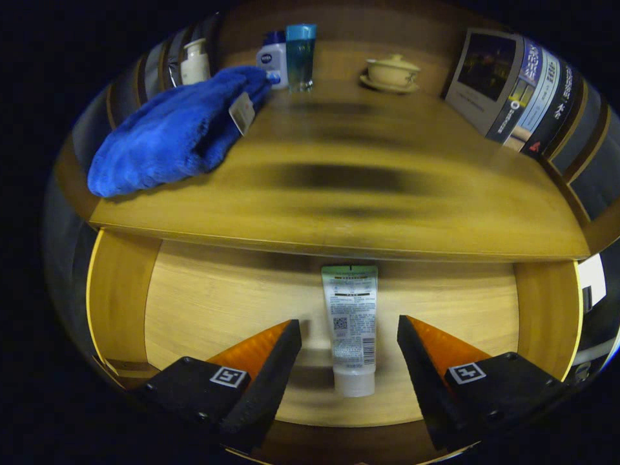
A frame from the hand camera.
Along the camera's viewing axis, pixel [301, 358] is 16.7 cm out.
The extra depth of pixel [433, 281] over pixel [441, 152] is 6.1 cm.
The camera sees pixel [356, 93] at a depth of 22.1 cm.
